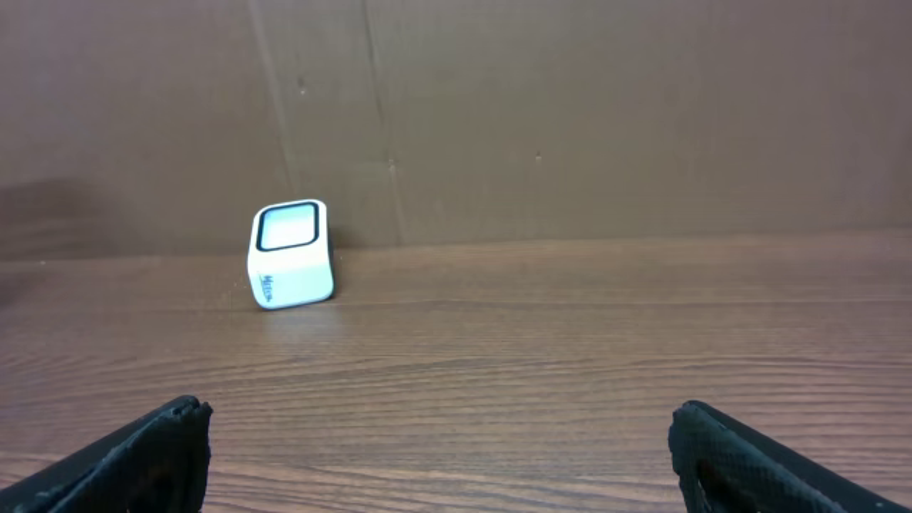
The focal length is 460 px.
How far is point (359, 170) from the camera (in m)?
0.626
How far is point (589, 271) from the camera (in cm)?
53.7
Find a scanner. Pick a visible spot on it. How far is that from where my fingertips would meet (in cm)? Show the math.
Where the fingertips would meet: pixel (451, 424), depth ~ 9.5 cm
Scanner: pixel (291, 255), depth ~ 51.3 cm
Forward = object depth - fingertip depth = 51.3 - 9.5 = 41.8 cm
Right of the fingertips ~ -17.8 cm
Down from the fingertips ~ -3.3 cm
Straight-line distance = sqrt(forward**2 + right**2 + down**2) = sqrt(41.8**2 + (-17.8)**2 + (-3.3)**2) = 45.6 cm
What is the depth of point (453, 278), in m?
0.555
